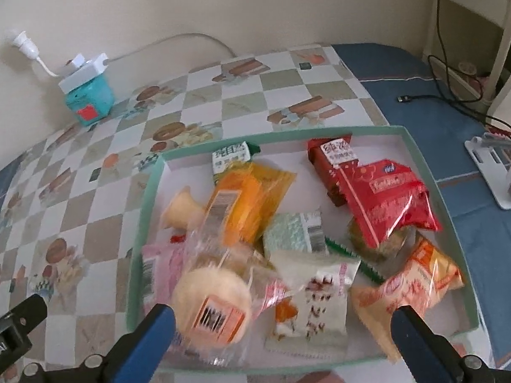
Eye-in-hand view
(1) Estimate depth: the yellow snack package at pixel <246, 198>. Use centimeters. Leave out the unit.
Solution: 19.2
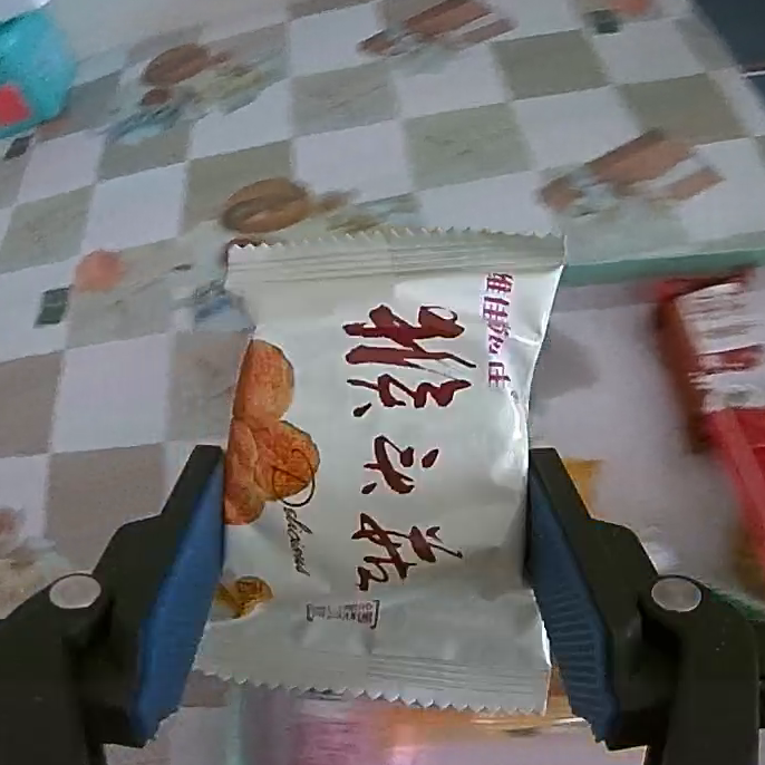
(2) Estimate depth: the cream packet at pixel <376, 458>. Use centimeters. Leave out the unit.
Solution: 10.9
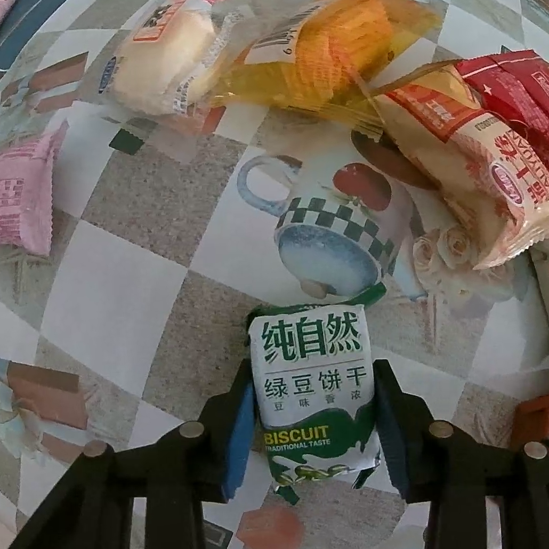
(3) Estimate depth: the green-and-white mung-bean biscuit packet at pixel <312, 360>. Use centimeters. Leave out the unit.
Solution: 10.5
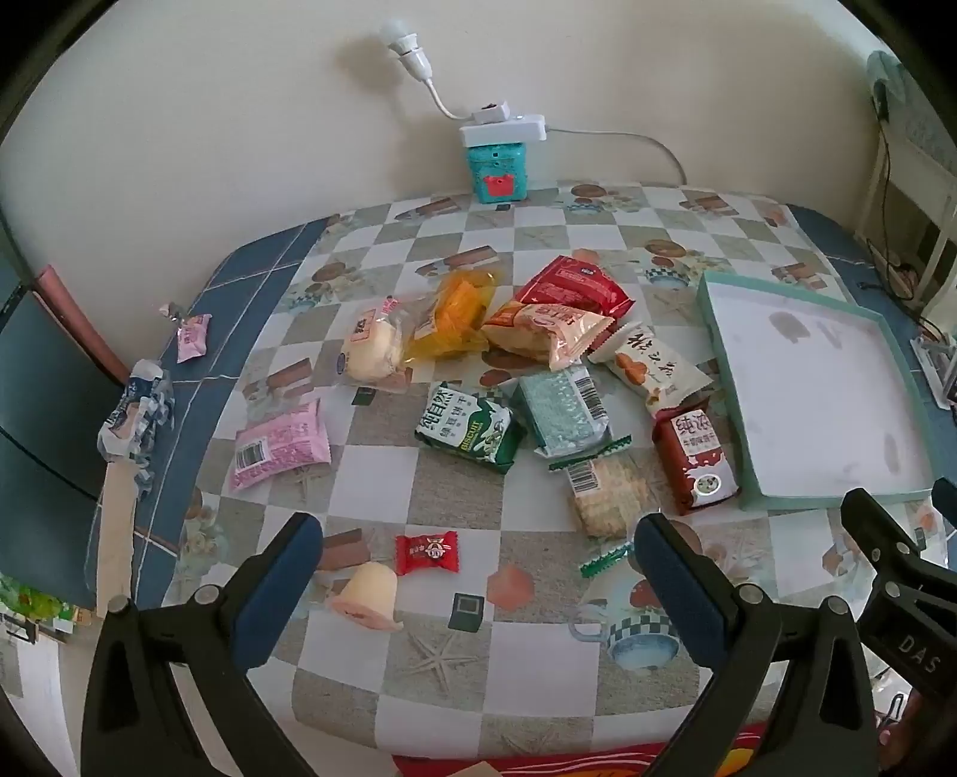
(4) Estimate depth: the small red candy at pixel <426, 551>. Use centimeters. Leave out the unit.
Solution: 21.7
